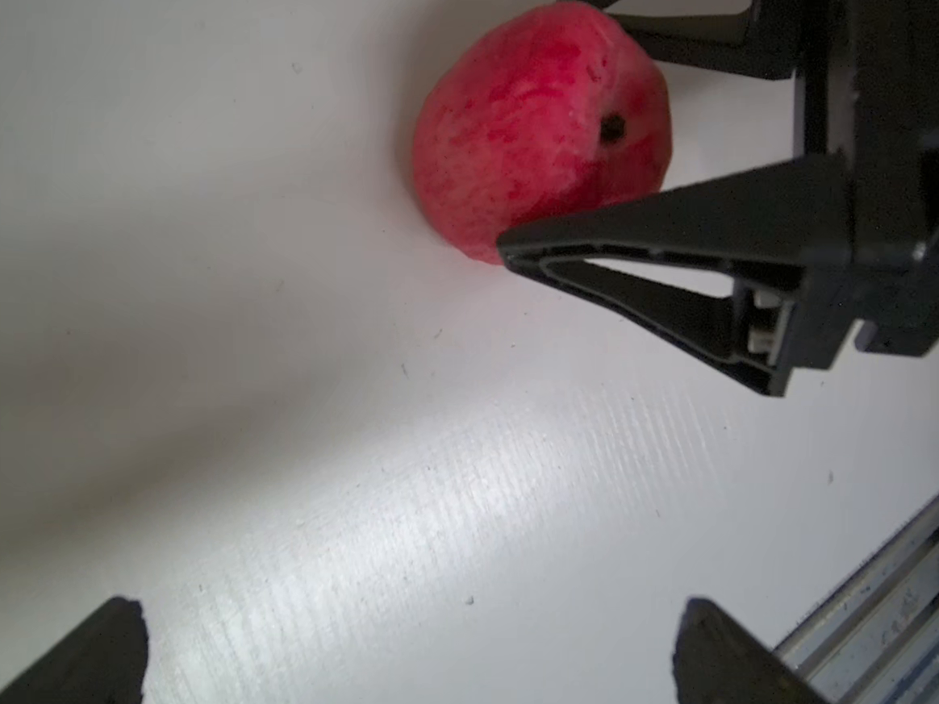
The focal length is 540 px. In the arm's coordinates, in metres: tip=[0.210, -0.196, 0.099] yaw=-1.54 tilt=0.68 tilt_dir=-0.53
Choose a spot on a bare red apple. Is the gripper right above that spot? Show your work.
Bare red apple: at (545, 122)
Where the gripper would land: (305, 508)
Error right in the picture ≈ 0.052 m
Error up in the picture ≈ 0.105 m
Picture right, in the arm's axes = (cos(yaw), sin(yaw)) = (cos(-1.54), sin(-1.54)) = (0.031, -1.000)
Picture up, in the arm's axes = (-sin(yaw), cos(yaw)) = (1.000, 0.031)
Move = error right × picture right + error up × picture up = 0.052 × (0.031, -1.000) + 0.105 × (1.000, 0.031) = (0.107, -0.049) m
New position = tip + move = (0.210, -0.196) + (0.107, -0.049) = (0.317, -0.245) m
Distance to move = √(0.107² + (-0.049)²) = 0.118 m
Lined up (within 0.02 m)? 0.118 ≥ 0.02, so no
